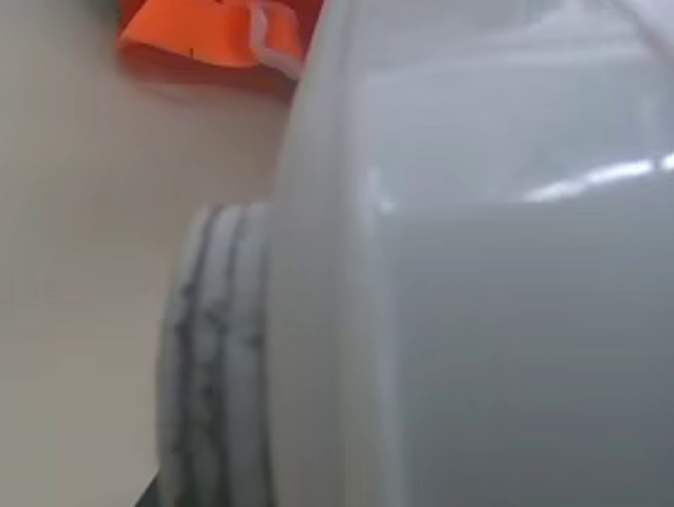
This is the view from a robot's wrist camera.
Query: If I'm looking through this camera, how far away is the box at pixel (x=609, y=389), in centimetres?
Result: Looks like 5.0 cm.
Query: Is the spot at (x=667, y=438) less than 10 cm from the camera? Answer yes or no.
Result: yes
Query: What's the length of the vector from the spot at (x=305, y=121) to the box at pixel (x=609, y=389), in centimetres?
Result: Around 2.6 cm, point to point.
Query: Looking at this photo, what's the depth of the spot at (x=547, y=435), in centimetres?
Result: It's 5.0 cm away.
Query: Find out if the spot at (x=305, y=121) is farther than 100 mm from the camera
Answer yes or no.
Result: no
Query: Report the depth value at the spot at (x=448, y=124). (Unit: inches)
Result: Its depth is about 2.3 in.
